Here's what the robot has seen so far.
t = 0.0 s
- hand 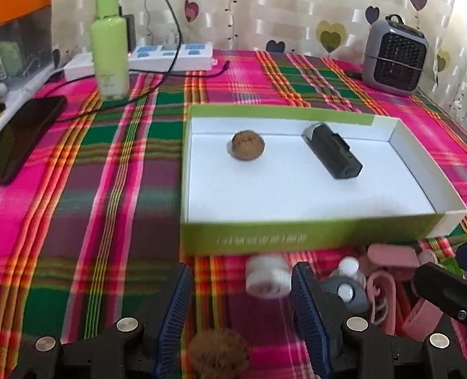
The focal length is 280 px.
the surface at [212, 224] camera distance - 16 centimetres.
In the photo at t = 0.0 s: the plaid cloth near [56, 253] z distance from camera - 18 centimetres.
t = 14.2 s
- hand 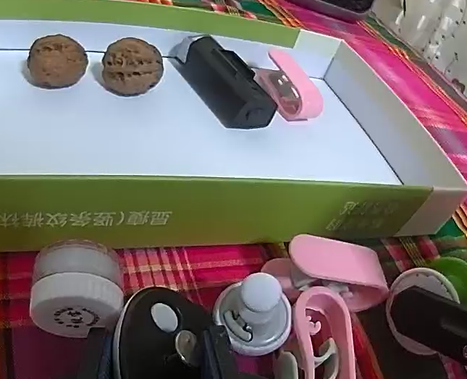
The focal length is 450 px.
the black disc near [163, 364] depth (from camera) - 11 centimetres.
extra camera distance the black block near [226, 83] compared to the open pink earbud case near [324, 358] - 9 centimetres.
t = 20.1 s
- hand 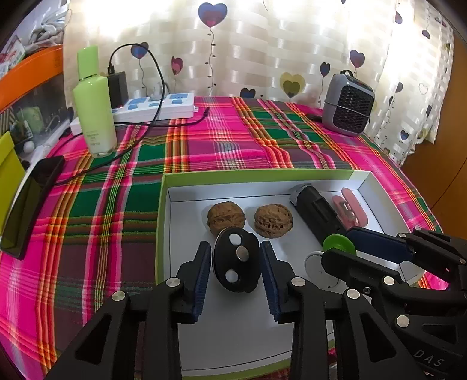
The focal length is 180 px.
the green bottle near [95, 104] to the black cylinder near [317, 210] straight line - 27 centimetres.
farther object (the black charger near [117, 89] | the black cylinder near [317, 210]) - The black charger.
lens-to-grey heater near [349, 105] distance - 29 centimetres.
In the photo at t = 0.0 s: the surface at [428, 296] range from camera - 11 centimetres.
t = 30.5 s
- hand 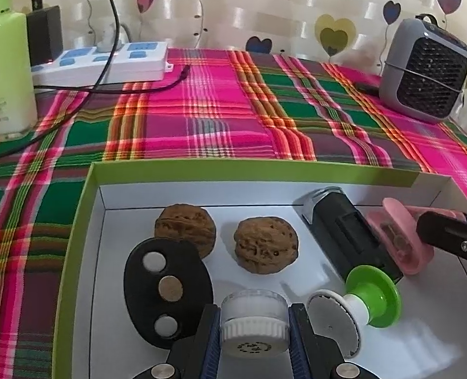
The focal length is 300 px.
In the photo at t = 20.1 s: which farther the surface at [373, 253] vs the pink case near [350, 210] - The pink case near [350, 210].
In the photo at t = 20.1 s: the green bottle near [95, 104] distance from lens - 16 centimetres.
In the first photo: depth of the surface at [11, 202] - 21 centimetres.
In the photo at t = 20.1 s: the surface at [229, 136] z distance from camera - 26 centimetres.
